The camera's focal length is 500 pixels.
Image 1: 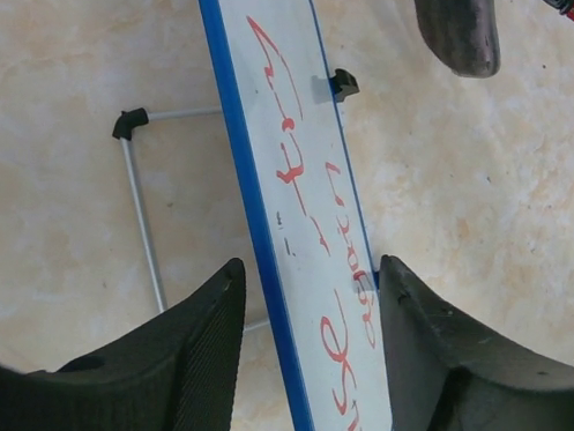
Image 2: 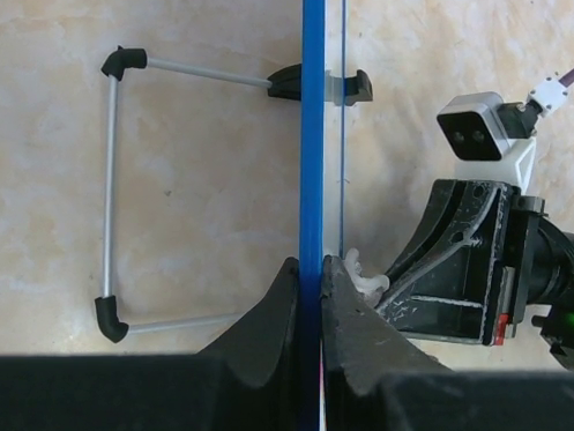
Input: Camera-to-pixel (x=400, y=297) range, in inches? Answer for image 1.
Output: 4.4 in
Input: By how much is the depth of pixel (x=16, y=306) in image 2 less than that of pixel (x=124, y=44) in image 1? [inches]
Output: 2.4 in
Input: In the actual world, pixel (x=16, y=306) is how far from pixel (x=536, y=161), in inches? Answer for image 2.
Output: 17.3 in
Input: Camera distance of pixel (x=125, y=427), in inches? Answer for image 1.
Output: 2.3 in
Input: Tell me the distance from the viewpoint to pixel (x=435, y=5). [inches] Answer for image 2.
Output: 16.0 in
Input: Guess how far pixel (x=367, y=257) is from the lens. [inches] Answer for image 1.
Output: 14.0 in
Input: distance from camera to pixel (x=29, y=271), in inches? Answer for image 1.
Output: 11.6 in
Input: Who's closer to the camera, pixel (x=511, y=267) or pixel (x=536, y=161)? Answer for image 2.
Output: pixel (x=511, y=267)
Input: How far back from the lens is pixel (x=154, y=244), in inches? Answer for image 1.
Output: 12.7 in
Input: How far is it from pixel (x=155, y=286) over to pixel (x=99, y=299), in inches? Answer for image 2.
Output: 1.3 in
